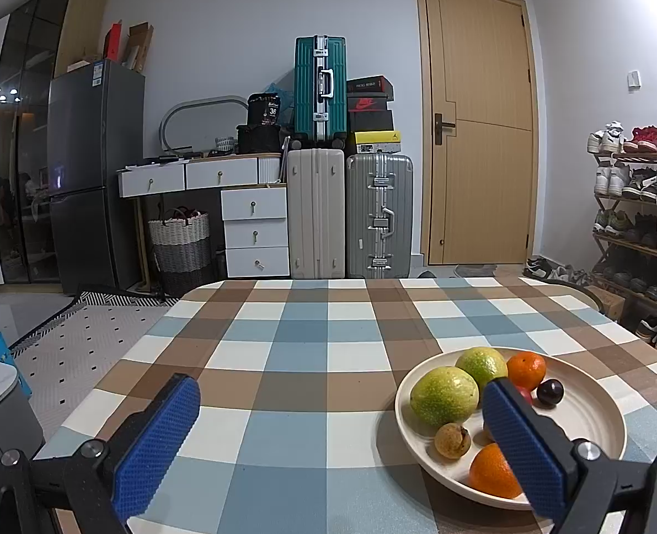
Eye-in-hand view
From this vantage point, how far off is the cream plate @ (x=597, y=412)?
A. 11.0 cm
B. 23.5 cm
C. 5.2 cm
B
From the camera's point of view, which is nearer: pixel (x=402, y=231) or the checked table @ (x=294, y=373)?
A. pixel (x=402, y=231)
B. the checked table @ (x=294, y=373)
B
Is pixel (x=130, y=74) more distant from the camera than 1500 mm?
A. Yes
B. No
A
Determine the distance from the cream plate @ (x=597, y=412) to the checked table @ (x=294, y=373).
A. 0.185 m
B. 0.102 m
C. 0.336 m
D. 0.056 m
C
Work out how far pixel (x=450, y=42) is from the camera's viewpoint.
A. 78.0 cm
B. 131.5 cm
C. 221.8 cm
C
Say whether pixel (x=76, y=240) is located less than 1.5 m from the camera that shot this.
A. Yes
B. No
B
